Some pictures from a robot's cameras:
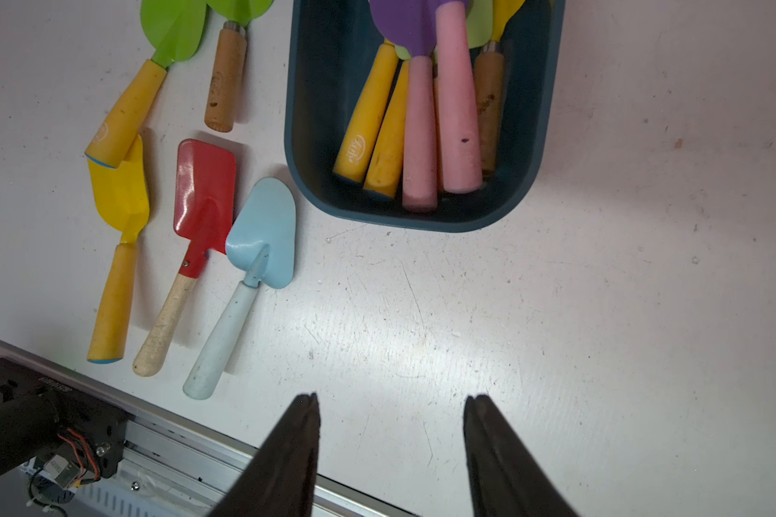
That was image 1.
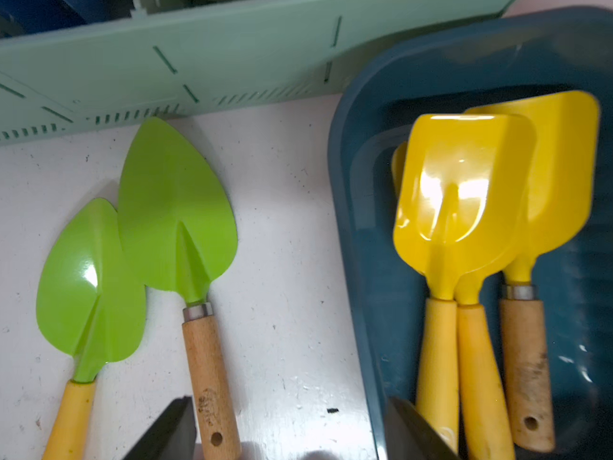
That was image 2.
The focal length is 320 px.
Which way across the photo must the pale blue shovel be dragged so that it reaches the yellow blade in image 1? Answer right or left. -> left
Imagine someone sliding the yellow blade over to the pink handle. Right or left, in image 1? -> right
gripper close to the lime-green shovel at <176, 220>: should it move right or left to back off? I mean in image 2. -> right
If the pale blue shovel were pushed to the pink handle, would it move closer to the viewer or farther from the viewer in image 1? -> closer
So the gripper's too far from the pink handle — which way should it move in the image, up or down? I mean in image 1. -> up
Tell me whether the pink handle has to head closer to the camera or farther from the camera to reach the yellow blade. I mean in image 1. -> farther
